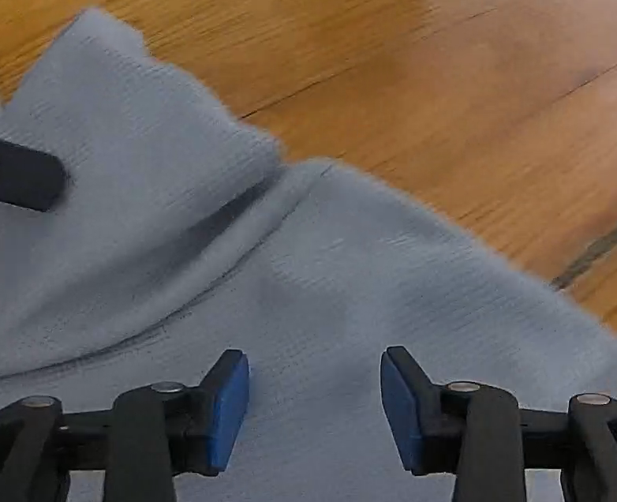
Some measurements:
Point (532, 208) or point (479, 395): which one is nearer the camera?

point (479, 395)

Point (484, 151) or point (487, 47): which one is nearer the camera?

point (484, 151)

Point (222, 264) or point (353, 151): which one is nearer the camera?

point (222, 264)

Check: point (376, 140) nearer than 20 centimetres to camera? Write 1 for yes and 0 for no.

0

